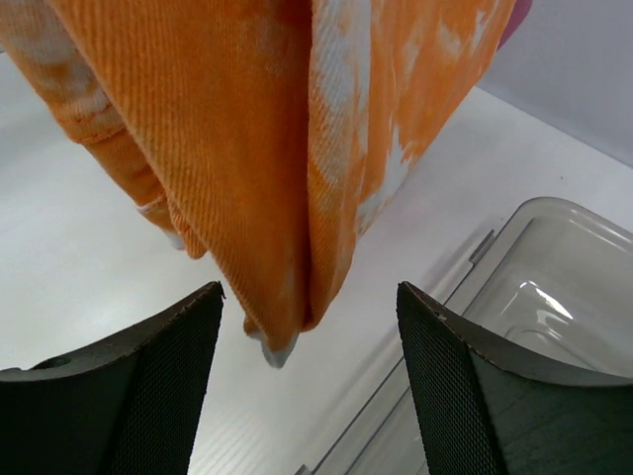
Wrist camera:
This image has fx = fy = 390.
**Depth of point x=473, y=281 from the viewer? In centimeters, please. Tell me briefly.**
Point x=473, y=281 is at a depth of 28.2 centimeters.

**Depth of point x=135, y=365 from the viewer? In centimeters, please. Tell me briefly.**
Point x=135, y=365 is at a depth of 8.0 centimeters.

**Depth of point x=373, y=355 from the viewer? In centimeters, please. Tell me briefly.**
Point x=373, y=355 is at a depth of 33.7 centimeters.

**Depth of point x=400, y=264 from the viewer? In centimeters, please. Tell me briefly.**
Point x=400, y=264 is at a depth of 39.3 centimeters.

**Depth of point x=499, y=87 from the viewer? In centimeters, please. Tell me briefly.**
Point x=499, y=87 is at a depth of 58.0 centimeters.

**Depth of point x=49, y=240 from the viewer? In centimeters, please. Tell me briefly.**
Point x=49, y=240 is at a depth of 38.7 centimeters.

